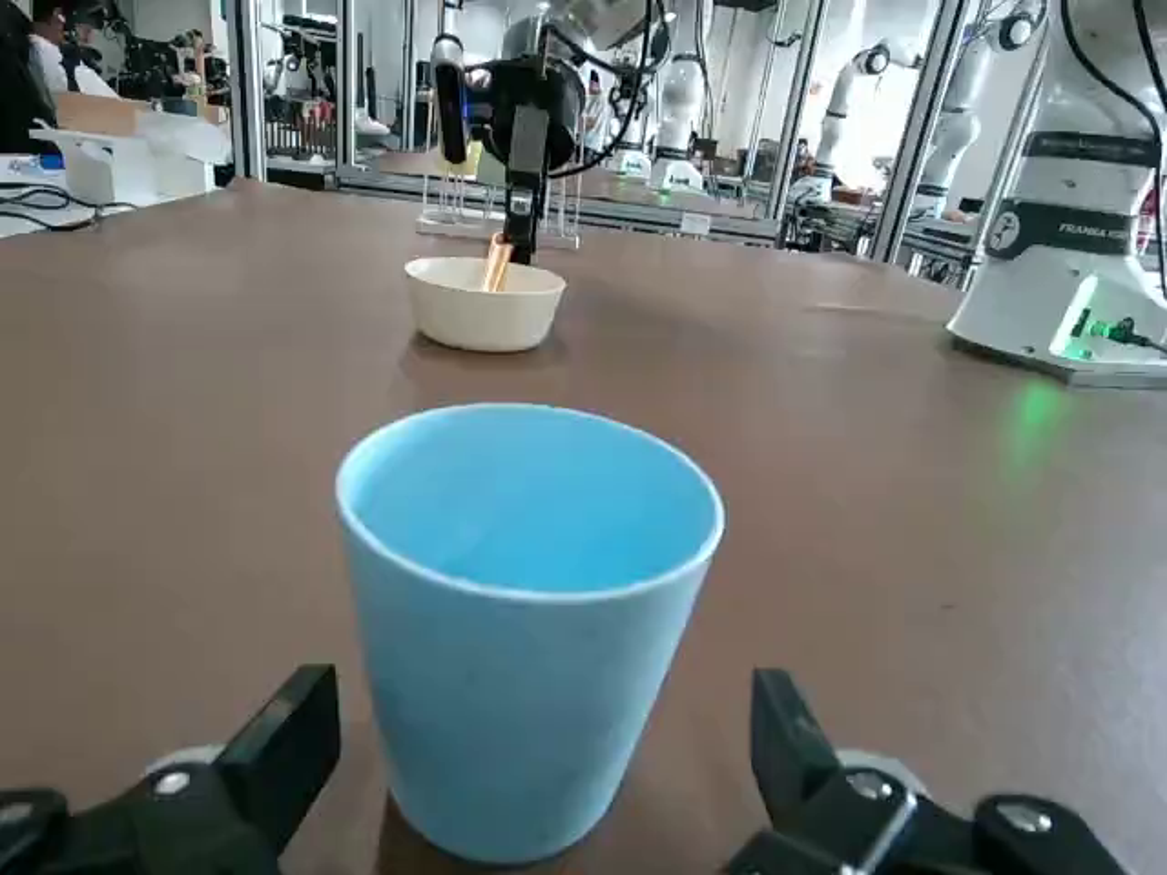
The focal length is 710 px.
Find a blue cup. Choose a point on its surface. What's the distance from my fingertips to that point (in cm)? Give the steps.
Where the fingertips would meet: pixel (549, 677), depth ≈ 15.6 cm
Blue cup: pixel (529, 545), depth ≈ 17.9 cm
Forward = object depth − fingertip depth = 17.9 − 15.6 = 2.3 cm
Right of the fingertips ≈ -0.6 cm
Down from the fingertips ≈ -2.6 cm
Total distance = √(forward² + right² + down²) = √(2.3² + (-0.6)² + (-2.6)²) = 3.5 cm
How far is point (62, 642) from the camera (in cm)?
20.1
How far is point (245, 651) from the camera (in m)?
0.21
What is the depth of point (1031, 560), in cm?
32.2
